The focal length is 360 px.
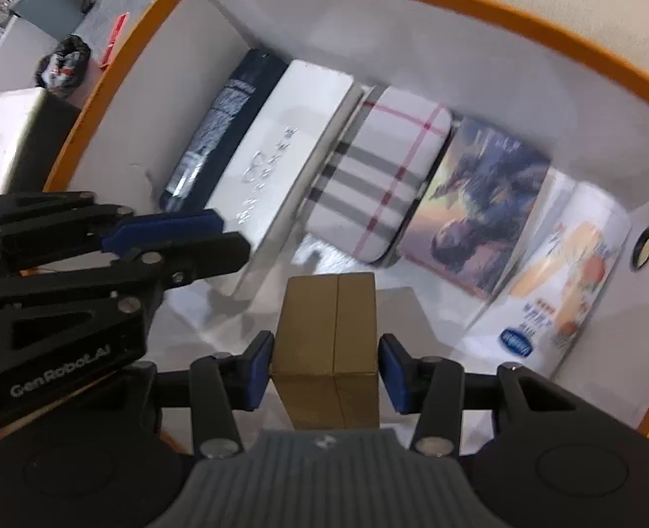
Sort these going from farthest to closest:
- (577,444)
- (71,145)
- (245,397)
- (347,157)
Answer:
(347,157) → (71,145) → (245,397) → (577,444)

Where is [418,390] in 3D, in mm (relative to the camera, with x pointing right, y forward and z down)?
(24, 91, 33)

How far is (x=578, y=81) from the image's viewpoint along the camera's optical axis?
96 millimetres

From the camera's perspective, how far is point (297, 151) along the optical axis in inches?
7.94

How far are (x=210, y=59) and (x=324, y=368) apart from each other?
7.52 inches

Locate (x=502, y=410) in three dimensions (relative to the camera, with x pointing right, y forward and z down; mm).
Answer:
(40, 72, 34)

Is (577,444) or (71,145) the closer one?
(577,444)

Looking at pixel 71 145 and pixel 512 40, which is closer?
pixel 512 40

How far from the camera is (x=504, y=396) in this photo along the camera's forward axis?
73 mm

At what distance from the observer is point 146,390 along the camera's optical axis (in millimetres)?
74

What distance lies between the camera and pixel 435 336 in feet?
0.64

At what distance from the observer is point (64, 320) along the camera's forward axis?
81 millimetres

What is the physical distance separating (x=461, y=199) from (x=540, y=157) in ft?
0.16

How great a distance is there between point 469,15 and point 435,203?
0.318 ft

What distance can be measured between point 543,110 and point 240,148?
0.17m

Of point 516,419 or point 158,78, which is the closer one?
point 516,419

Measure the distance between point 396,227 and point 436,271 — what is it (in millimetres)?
30

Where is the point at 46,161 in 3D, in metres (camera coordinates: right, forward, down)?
(-0.497, 0.502, -0.178)

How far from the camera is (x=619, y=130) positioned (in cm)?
10.2

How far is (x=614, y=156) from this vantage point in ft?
0.39

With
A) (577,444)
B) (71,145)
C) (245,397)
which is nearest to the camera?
(577,444)

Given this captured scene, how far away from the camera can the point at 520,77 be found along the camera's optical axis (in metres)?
0.12

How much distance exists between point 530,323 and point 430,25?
5.71 inches
